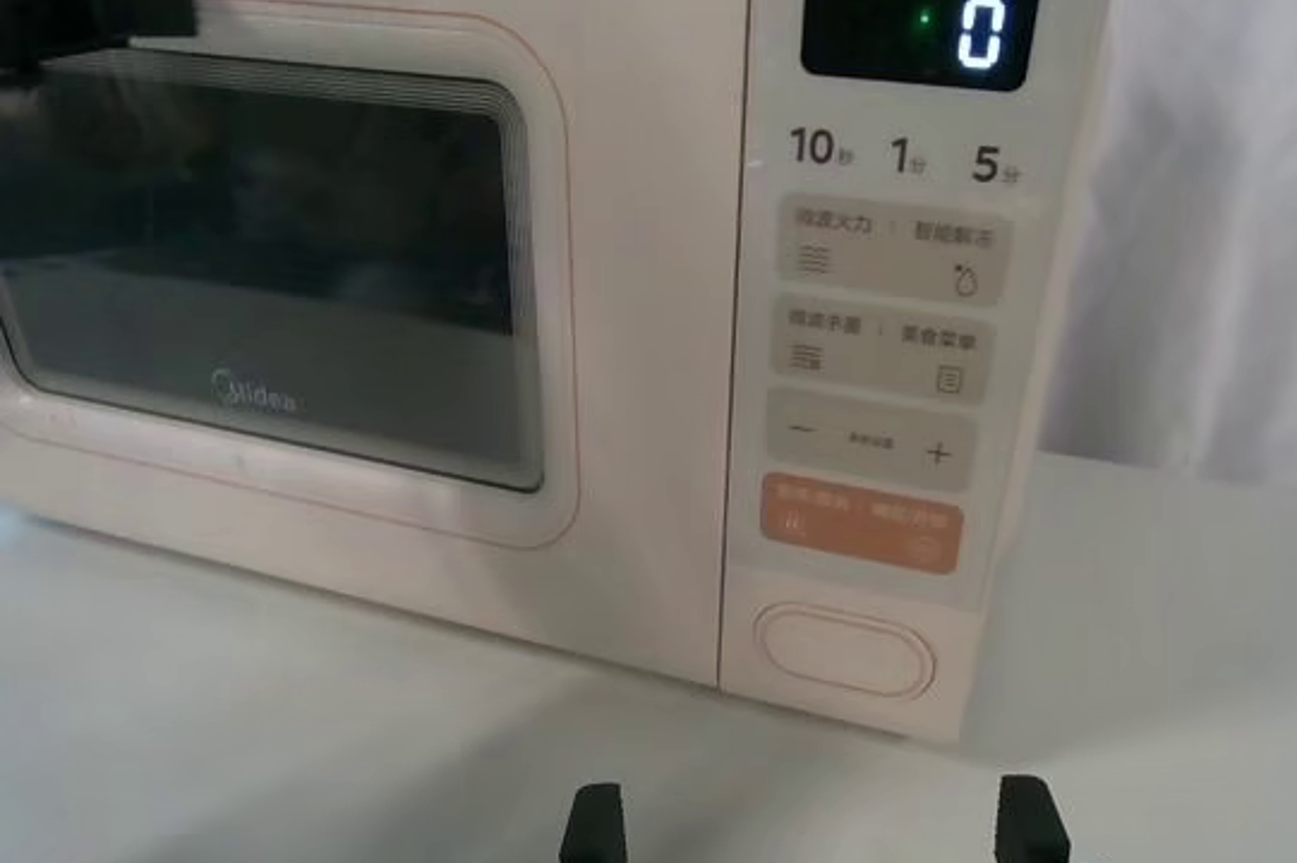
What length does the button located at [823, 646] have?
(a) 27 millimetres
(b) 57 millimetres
b
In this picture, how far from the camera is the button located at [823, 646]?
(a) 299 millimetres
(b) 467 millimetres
a
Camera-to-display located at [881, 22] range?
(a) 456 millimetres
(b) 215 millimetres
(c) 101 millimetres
b
